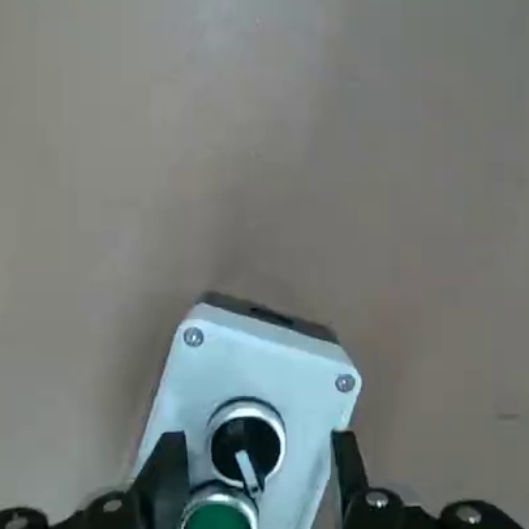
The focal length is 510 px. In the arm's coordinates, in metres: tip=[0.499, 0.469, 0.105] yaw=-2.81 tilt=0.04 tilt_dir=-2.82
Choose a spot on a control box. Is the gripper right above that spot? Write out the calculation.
Control box: at (246, 439)
Spot straight below the gripper: (262, 426)
Offset right in the image ≈ -0.006 m
Offset up in the image ≈ -0.004 m
Image right, in the arm's axes = (cos(yaw), sin(yaw)) = (cos(-2.81), sin(-2.81)) = (-0.946, -0.326)
Image up, in the arm's axes = (-sin(yaw), cos(yaw)) = (0.326, -0.946)
Move = offset right × image right + offset up × image up = -0.006 × (-0.946, -0.326) + (-0.004) × (0.326, -0.946) = (0.004, 0.006) m
New position = tip + move = (0.499, 0.469) + (0.004, 0.006) = (0.503, 0.475) m
Distance to move = √(0.004² + 0.006²) = 0.007 m
Lined up (within 0.02 m)? 0.007 < 0.02, so yes
